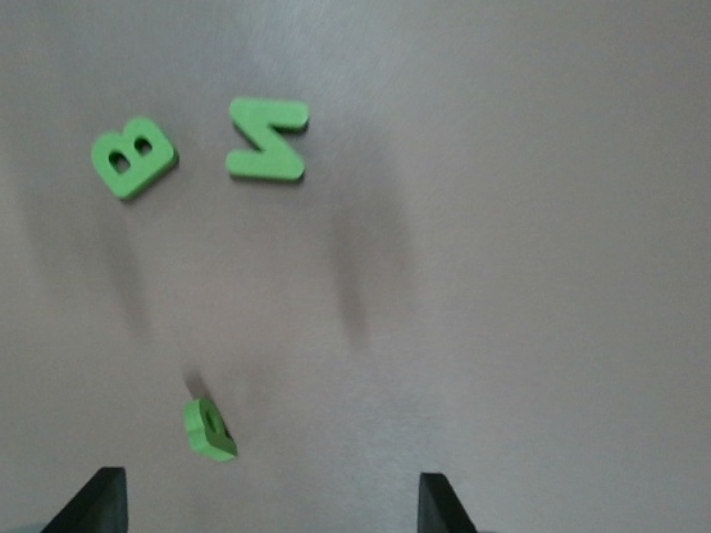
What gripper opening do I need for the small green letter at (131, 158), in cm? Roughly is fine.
3 cm

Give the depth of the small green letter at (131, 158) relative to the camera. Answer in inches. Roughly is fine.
8 in

